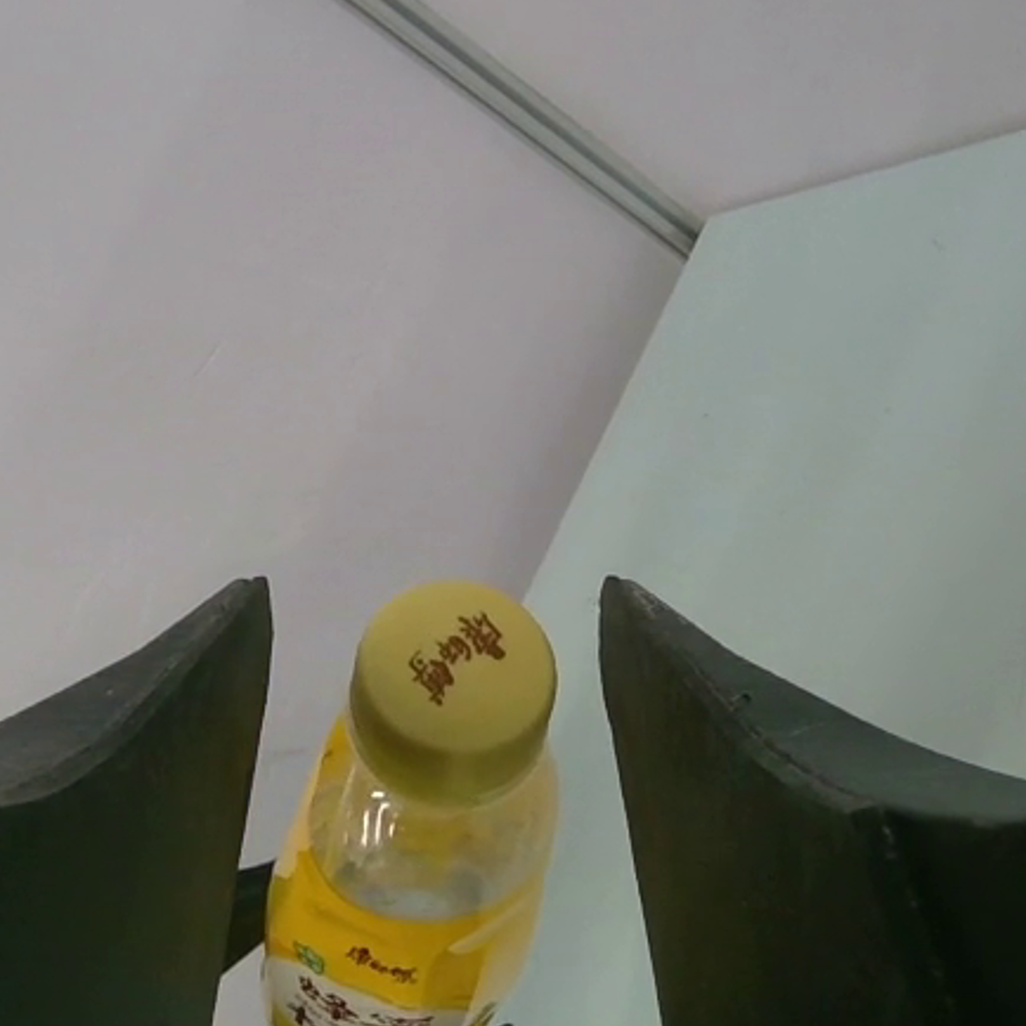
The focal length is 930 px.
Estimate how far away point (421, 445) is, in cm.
83.8
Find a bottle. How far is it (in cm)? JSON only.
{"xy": [417, 849], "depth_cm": 16.2}
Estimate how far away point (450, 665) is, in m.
0.13
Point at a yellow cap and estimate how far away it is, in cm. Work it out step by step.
Location: (455, 679)
Edge pixels: (431, 800), (474, 584)
Size in pixels = sqrt((474 - 431)^2 + (800 - 584)^2) = 220 px
Physical size ≈ 3.3 cm
Distance from the camera = focal length * physical size / size in pixels = 930 * 3.3 / 220 = 13.9 cm
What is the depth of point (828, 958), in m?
0.06
